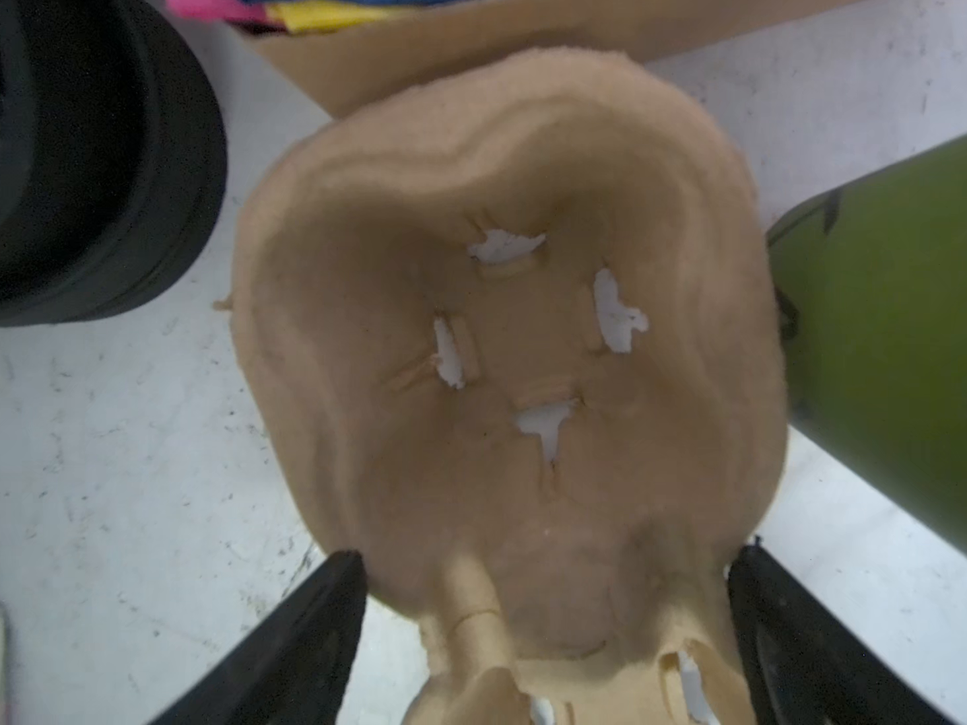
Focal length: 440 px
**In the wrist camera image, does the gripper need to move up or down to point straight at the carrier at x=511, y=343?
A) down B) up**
B

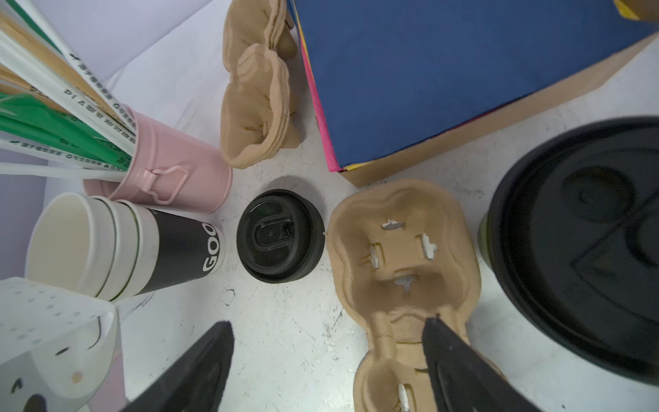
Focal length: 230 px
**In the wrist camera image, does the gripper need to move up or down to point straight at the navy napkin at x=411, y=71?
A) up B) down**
A

